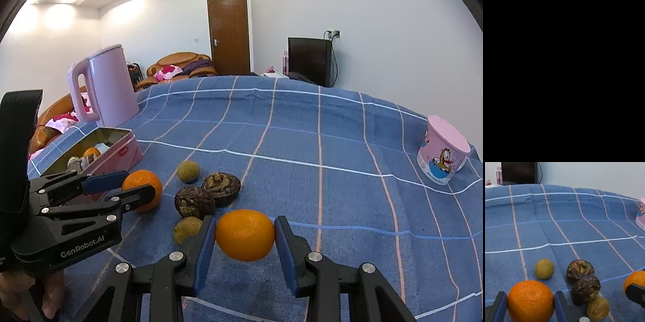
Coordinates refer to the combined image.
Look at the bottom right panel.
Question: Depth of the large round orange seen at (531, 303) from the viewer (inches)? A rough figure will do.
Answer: 4

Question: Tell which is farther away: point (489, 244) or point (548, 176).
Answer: point (548, 176)

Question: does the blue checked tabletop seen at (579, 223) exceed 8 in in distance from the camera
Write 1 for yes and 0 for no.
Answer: 1

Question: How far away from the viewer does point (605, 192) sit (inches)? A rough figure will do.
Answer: 17

